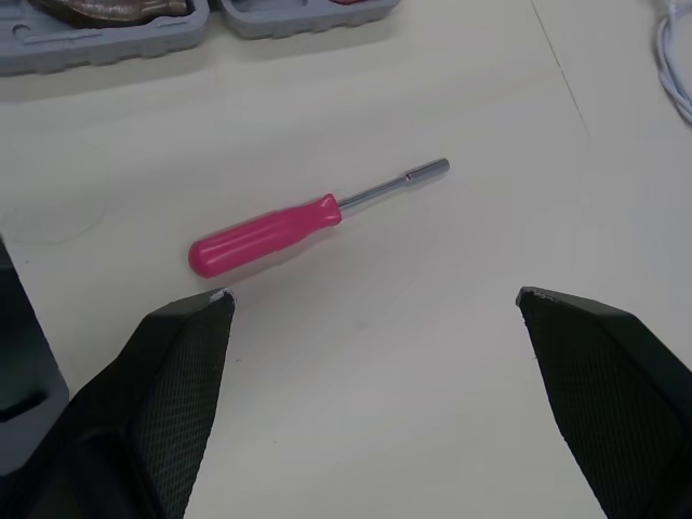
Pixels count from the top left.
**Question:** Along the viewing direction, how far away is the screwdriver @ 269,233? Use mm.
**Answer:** Roughly 221 millimetres.

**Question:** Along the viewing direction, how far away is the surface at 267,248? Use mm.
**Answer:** Roughly 222 millimetres.

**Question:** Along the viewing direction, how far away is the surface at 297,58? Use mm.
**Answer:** Roughly 251 millimetres.

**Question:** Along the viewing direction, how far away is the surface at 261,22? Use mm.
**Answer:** Roughly 224 millimetres.

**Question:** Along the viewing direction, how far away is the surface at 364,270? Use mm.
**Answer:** Roughly 255 millimetres.

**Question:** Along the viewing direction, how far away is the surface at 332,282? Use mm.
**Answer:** Roughly 248 millimetres.

